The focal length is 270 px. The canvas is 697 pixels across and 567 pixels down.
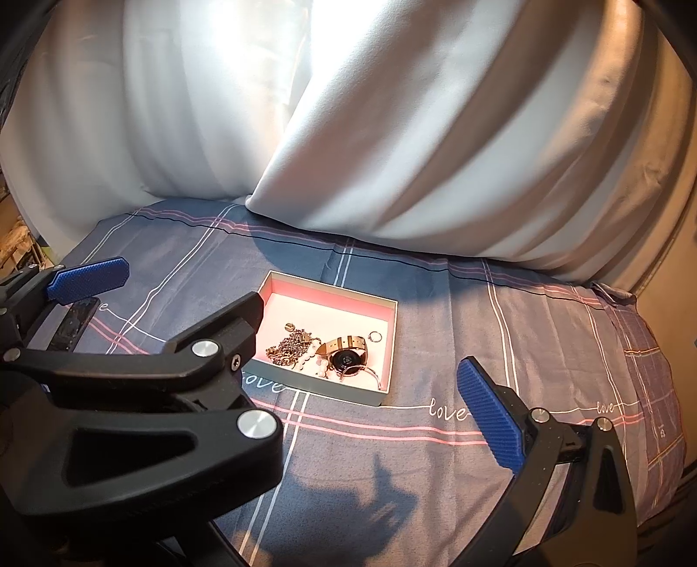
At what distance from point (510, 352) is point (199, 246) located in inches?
24.98

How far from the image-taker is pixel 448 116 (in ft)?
0.83

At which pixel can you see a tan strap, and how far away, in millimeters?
[349, 343], 324 millimeters

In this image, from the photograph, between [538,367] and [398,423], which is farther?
[538,367]

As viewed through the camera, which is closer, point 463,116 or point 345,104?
point 345,104

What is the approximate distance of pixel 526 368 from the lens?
1.190 ft

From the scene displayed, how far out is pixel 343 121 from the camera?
0.853 feet

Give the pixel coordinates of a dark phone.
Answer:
(72, 325)

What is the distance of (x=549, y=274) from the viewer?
551 millimetres

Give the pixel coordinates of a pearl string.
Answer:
(322, 368)

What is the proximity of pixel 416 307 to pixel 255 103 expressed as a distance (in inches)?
18.13

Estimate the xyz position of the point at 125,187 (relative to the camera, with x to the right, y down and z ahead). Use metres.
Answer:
(-0.607, -0.259, 0.512)

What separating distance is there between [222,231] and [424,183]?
1.415ft

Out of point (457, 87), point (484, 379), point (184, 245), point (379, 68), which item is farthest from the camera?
point (184, 245)

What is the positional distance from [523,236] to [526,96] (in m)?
0.28

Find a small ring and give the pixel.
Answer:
[375, 336]

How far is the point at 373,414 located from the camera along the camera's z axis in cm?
31.1

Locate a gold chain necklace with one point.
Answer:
[289,347]

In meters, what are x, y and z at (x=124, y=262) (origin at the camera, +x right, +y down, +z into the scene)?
(-0.137, -0.012, 0.123)

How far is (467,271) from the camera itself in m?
0.53

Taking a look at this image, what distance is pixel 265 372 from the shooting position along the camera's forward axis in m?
0.31

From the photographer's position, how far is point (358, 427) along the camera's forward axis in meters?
0.30
